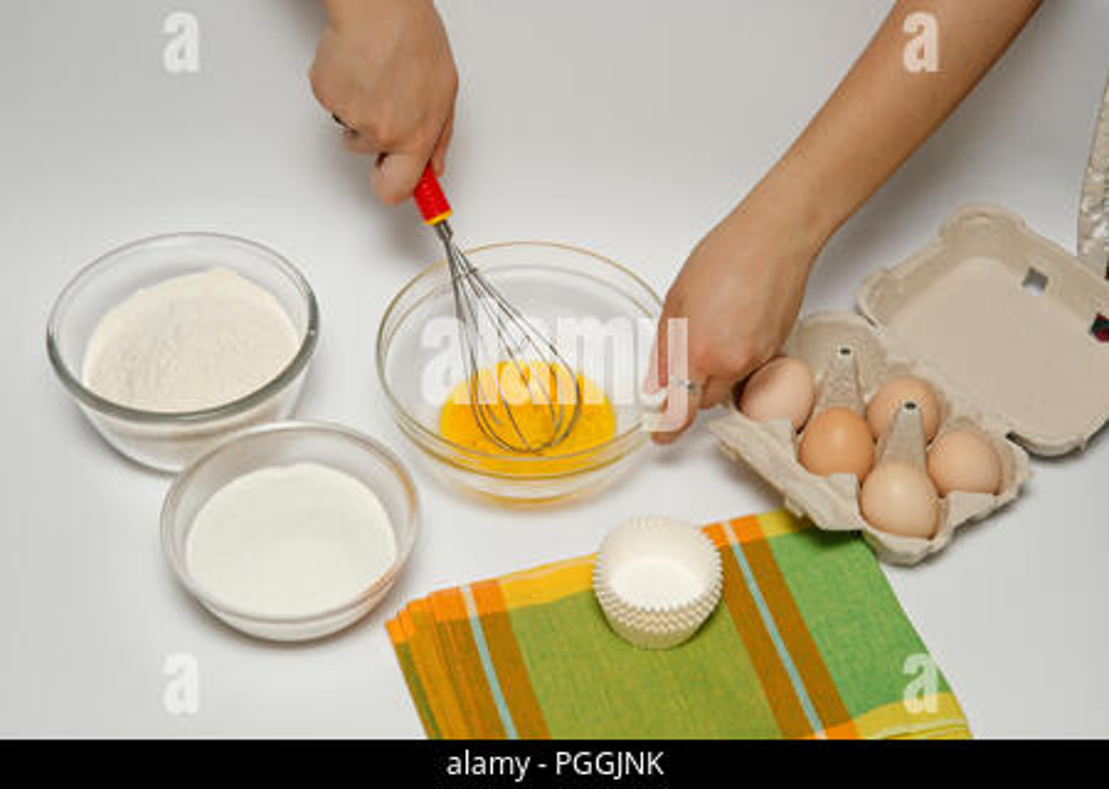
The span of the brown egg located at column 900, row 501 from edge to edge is 1.8 inches.
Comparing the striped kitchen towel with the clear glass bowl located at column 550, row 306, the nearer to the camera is the striped kitchen towel.
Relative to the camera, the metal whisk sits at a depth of 48.1 inches.
